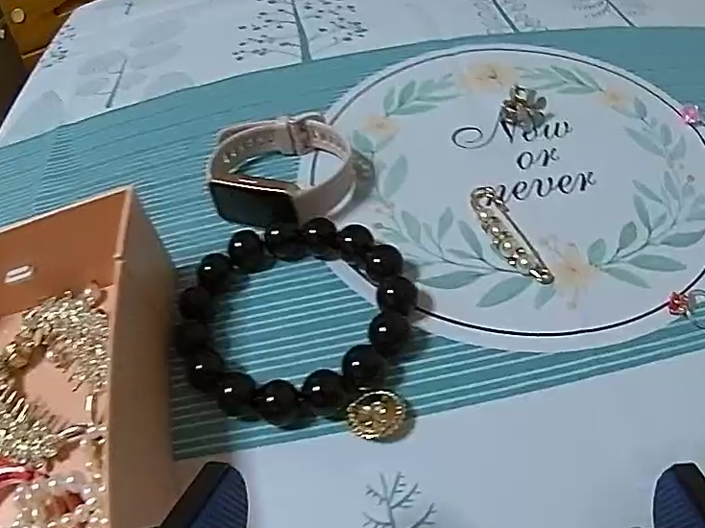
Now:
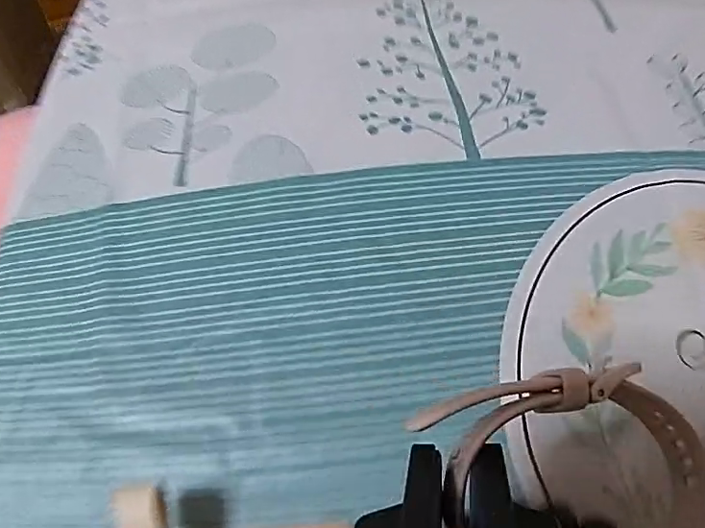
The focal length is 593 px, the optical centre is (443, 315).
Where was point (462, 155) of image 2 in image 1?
[299, 60]
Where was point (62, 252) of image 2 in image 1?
[26, 156]
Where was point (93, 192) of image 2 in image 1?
[51, 123]
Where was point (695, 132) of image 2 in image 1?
[496, 24]
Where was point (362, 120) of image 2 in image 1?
[234, 54]
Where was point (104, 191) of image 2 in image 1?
[58, 121]
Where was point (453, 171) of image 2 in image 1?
[291, 69]
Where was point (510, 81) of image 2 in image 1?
[344, 18]
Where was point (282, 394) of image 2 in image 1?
[148, 196]
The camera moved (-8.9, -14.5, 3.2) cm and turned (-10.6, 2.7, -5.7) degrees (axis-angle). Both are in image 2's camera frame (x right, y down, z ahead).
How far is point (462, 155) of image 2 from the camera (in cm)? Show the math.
Same point in image 1: (299, 60)
Lens distortion: too large to triangulate
Estimated depth ≈ 24.9 cm
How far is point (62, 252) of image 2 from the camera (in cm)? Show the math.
Same point in image 1: (26, 156)
Lens distortion: too large to triangulate
Estimated depth ≈ 21.8 cm
